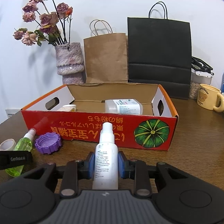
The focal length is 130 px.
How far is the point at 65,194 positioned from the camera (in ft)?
0.161

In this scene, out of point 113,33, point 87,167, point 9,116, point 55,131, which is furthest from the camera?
point 9,116

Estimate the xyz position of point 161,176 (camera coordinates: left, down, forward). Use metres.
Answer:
(-0.032, 0.040, 0.070)

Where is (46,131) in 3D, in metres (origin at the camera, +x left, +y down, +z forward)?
(0.144, 0.042, 0.254)

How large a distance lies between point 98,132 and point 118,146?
0.151ft

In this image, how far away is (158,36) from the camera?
1.319 feet

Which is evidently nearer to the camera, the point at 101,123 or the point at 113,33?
the point at 101,123

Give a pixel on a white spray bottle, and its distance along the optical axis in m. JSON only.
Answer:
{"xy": [106, 160], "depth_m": 0.121}

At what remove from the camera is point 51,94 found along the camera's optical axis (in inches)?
14.09

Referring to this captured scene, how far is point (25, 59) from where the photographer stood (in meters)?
0.686

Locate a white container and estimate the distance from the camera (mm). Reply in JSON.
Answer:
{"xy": [123, 107], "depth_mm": 290}

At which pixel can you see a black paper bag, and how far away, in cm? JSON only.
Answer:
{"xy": [159, 57], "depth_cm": 43.4}

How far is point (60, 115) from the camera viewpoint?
0.222 meters

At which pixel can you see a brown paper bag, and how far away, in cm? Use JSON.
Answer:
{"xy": [105, 57], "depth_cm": 52.6}

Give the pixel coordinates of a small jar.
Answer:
[68,108]

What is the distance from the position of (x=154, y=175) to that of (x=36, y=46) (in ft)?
2.898

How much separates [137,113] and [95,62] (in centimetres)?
37.0

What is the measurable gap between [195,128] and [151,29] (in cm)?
37.9

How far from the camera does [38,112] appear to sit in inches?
9.12

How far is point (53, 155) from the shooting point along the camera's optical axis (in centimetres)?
21.1

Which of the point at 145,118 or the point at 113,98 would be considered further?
the point at 113,98

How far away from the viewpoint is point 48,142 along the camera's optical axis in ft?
0.733

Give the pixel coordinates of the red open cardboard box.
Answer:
(97,132)
